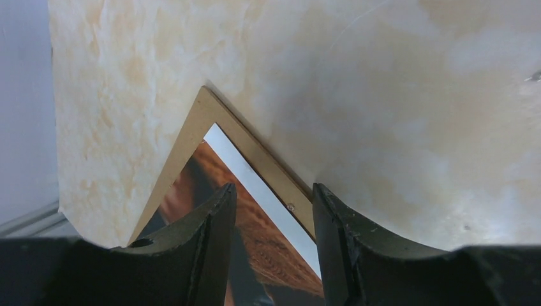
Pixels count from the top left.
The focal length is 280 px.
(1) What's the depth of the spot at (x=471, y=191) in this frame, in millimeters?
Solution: 111 mm
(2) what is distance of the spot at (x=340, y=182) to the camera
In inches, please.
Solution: 5.6 in
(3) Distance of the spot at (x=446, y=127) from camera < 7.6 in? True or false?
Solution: true
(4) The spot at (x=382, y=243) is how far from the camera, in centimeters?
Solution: 6.8 cm
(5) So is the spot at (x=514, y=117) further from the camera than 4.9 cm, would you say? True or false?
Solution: true
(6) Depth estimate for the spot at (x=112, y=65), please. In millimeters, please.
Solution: 217 mm
